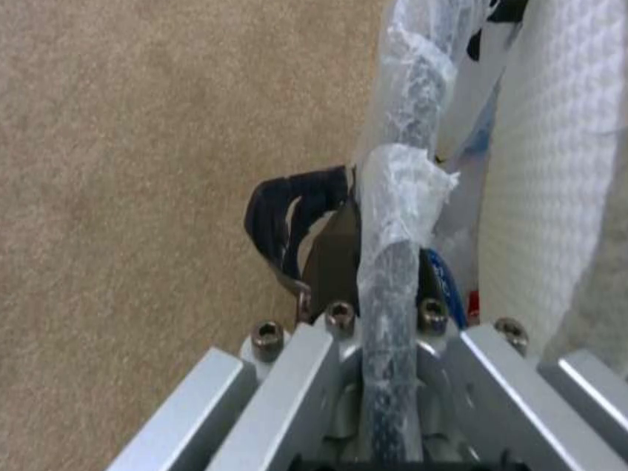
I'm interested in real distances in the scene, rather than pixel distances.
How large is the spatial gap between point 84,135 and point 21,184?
0.200 feet

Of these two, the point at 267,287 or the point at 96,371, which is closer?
the point at 96,371

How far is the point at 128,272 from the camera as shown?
13.33 inches

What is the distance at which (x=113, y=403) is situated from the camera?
0.310 meters

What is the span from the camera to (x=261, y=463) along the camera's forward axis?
0.062 m

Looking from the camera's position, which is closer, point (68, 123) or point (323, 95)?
point (68, 123)

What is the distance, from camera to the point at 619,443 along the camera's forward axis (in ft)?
0.219

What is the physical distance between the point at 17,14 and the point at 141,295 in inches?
9.96

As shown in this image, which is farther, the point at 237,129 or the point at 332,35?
the point at 332,35

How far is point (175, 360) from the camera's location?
1.084ft

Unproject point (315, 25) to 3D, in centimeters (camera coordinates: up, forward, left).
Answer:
(20.3, 46.2, -0.2)

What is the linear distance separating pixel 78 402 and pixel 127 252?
101 mm

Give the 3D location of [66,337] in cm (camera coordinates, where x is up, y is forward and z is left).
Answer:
(-6.5, 31.4, 20.9)

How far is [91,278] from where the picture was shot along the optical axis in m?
0.330

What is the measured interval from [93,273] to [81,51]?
0.585ft

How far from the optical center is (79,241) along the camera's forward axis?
334mm

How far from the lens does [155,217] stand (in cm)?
35.7

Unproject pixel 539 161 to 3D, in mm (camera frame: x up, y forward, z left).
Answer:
(22, 136, -88)

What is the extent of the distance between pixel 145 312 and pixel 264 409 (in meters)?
0.300

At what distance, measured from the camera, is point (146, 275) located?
0.342 metres

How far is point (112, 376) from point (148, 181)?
5.49 inches

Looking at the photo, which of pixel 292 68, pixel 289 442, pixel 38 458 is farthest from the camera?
pixel 292 68

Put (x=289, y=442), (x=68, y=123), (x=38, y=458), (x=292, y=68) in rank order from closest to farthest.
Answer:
(x=289, y=442)
(x=38, y=458)
(x=68, y=123)
(x=292, y=68)
